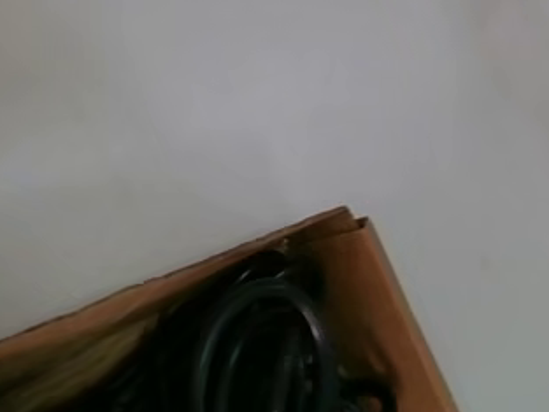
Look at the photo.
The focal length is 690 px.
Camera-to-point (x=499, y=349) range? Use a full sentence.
Point (x=499, y=349) lies at roughly 38.2 cm from the camera.
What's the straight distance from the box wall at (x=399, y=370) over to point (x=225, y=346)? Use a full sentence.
The box wall at (x=399, y=370) and point (x=225, y=346) are 8.9 cm apart.
